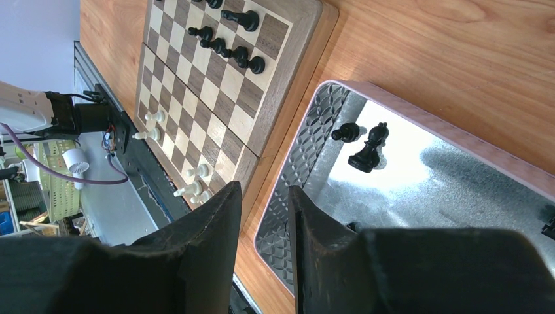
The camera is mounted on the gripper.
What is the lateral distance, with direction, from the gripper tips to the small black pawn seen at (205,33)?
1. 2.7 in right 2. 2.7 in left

2

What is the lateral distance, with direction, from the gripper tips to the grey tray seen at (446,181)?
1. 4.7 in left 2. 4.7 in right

2

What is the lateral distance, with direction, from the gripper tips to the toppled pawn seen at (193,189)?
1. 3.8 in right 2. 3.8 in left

2

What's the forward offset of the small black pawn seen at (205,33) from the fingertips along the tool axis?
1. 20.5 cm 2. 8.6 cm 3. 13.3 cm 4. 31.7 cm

1

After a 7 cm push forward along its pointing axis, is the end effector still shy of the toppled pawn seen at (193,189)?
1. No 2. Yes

2

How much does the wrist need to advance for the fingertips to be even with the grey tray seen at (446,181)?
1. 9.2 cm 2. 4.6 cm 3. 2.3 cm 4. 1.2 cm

3

